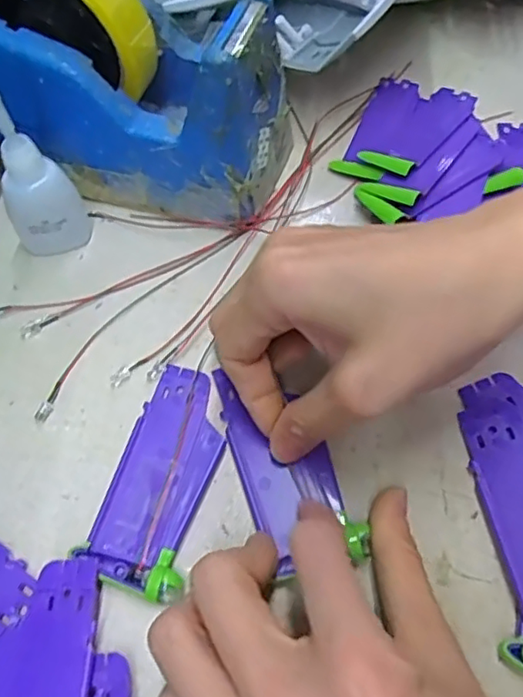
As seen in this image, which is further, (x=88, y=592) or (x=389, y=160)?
(x=389, y=160)

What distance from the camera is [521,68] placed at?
359mm

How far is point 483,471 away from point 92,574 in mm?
153

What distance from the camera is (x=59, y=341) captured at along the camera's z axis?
281 mm

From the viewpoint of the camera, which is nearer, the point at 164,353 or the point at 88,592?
the point at 88,592

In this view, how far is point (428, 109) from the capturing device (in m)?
0.33

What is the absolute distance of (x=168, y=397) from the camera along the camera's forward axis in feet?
0.86

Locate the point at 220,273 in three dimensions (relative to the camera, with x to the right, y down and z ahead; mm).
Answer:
(-20, -37, 296)

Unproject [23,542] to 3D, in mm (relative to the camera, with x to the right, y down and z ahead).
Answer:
(-94, 76, 240)

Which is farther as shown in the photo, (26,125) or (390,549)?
(26,125)

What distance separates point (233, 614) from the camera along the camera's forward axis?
0.18 metres

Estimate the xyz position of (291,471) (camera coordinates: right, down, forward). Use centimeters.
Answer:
(1.2, 4.8, 24.8)

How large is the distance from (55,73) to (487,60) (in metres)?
0.26

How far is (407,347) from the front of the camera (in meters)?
0.19

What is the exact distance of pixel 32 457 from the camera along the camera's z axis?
25.6 centimetres

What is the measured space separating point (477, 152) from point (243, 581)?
0.778ft

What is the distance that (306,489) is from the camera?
245 millimetres

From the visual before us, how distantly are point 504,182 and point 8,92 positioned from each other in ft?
0.82

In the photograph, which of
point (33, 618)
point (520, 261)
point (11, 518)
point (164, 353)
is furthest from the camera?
point (164, 353)

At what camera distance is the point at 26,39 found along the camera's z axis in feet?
0.84

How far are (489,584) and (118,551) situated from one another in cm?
13.6

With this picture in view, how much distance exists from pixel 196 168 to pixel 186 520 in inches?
6.16

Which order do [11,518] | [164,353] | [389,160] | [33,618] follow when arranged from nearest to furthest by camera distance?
[33,618] → [11,518] → [164,353] → [389,160]
